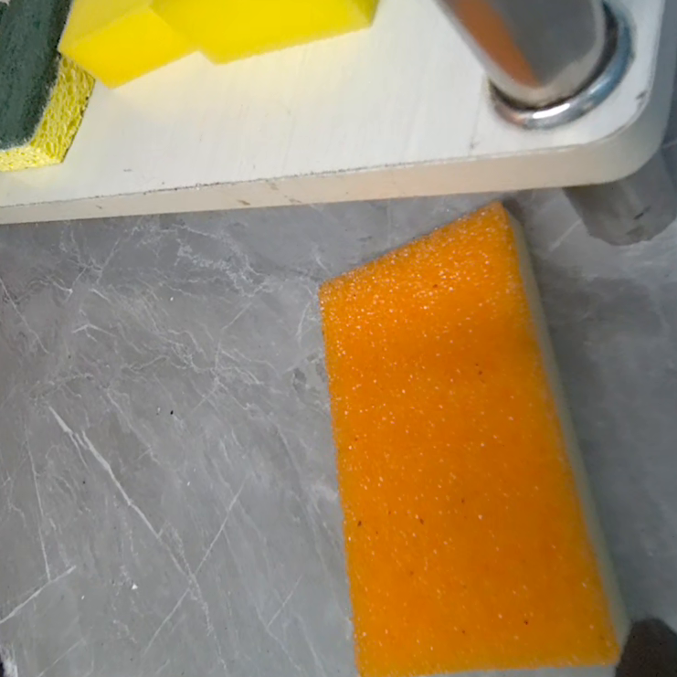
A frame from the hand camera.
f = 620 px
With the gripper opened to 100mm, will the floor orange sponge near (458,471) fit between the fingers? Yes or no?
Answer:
Yes
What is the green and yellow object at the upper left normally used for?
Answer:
It is normally used for scrubbing and cleaning dishes or surfaces.
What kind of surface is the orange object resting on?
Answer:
A grey, marble-patterned surface
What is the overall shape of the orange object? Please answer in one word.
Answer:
Rectangular
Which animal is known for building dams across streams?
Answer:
The beaver
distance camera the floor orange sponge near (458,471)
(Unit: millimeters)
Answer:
167mm
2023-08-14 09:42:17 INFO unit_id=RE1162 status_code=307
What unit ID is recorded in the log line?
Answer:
The unit ID recorded in the log line is RE1162.
